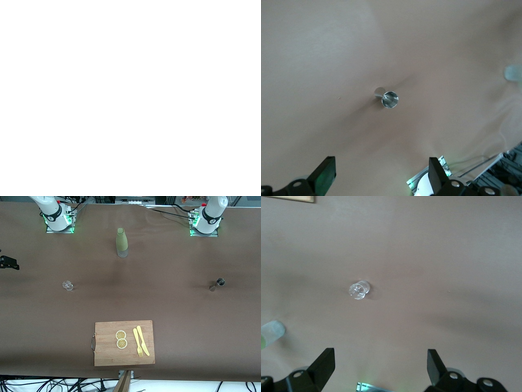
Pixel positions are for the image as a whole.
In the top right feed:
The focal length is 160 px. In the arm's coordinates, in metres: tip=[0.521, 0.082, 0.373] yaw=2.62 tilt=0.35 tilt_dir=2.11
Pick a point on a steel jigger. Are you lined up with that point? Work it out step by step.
Steel jigger: pixel (389, 99)
Where the gripper would land: (354, 91)
Offset right in the image ≈ 0.095 m
Offset up in the image ≈ -0.016 m
Image right, in the arm's axes = (cos(yaw), sin(yaw)) = (cos(2.62), sin(2.62)) = (-0.867, 0.498)
Image up, in the arm's axes = (-sin(yaw), cos(yaw)) = (-0.498, -0.867)
Move = offset right × image right + offset up × image up = 0.095 × (-0.867, 0.498) + (-0.016) × (-0.498, -0.867) = (-0.074, 0.061) m
Goal = tip + move = (0.521, 0.082) + (-0.074, 0.061) = (0.447, 0.143) m
Length of the move = √((-0.074)² + 0.061²) = 0.096 m
Lined up (within 0.02 m)? 0.096 ≥ 0.02, so no
